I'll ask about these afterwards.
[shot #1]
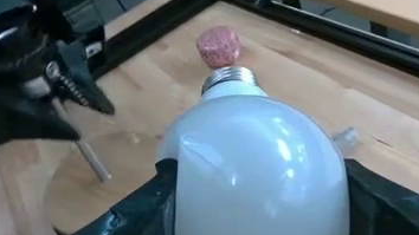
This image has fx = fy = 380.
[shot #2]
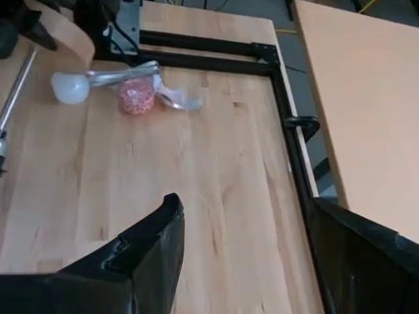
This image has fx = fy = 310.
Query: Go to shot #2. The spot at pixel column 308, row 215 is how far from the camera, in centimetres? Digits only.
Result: 52.3
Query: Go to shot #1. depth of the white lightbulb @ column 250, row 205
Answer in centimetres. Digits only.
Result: 9.2
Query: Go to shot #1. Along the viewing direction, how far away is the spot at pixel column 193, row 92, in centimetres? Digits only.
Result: 55.4
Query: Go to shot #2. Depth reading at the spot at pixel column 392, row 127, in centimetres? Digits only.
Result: 72.1
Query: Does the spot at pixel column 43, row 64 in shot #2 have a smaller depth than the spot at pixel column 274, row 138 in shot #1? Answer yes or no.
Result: No.
